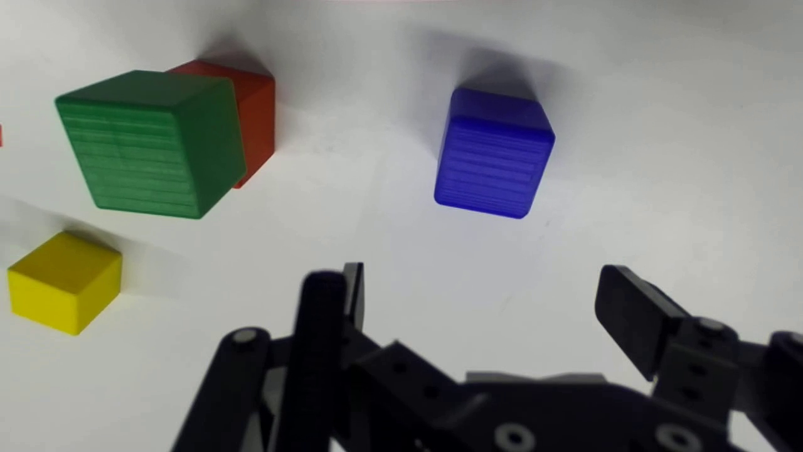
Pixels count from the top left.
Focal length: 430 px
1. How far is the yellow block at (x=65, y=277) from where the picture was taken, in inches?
12.2 in.
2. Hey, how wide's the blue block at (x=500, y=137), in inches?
2.0 in.
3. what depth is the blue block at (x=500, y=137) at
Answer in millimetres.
201 mm.
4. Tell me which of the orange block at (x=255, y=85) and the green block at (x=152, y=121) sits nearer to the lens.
The green block.
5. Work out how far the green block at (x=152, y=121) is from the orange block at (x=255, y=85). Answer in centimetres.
8.3 cm.
